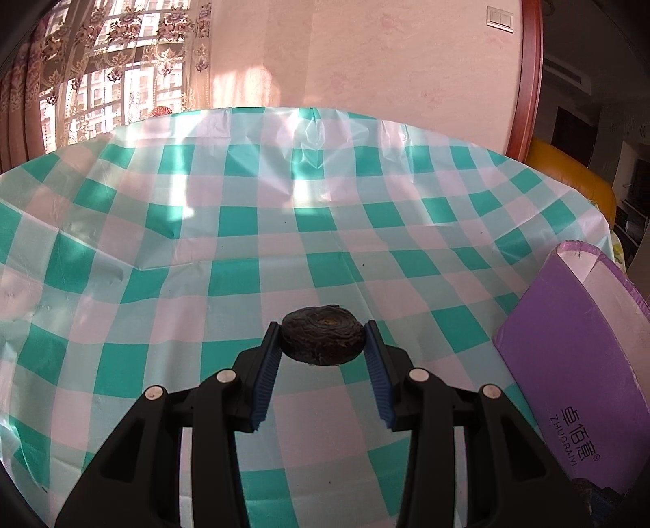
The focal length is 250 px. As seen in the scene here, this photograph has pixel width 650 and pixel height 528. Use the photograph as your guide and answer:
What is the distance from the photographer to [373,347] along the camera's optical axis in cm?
9.9

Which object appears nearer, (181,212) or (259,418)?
(259,418)

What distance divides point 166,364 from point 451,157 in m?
0.569

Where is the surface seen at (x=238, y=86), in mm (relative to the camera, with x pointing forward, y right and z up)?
(721, -323, 680)

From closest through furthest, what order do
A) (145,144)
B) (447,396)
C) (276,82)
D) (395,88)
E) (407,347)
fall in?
1. (447,396)
2. (407,347)
3. (145,144)
4. (395,88)
5. (276,82)

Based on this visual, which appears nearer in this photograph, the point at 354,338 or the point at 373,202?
the point at 354,338

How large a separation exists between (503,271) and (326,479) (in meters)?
0.379

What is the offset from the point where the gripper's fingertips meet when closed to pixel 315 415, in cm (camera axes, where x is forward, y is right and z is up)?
(2.8, -0.6, -7.2)

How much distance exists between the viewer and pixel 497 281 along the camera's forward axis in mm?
308

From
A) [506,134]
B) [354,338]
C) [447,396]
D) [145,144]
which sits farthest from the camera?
[506,134]

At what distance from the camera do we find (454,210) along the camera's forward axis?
1.357ft

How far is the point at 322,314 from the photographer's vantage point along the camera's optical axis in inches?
4.87

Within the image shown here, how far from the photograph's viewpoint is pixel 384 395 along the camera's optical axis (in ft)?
0.253

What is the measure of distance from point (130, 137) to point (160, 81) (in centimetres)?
90.9

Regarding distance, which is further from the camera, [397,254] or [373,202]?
[373,202]

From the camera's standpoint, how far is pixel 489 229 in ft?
1.275

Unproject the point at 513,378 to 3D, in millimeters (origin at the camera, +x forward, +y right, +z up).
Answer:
(180, 191, -112)

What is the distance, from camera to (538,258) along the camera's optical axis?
12.48 inches

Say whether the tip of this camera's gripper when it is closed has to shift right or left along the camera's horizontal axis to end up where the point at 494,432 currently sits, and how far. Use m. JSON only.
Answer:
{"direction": "right", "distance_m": 0.049}

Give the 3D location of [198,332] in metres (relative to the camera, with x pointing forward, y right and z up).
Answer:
(0.203, -0.114, -0.060)

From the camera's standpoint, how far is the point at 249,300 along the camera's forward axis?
0.242 m

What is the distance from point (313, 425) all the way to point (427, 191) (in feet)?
1.390

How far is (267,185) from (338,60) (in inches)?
28.53

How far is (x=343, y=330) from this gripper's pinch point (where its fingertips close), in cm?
2.0

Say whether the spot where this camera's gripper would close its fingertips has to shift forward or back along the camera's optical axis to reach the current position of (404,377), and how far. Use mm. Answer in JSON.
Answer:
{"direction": "back", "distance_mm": 52}

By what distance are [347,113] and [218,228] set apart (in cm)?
29.9

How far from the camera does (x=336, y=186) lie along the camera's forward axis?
1.348 feet
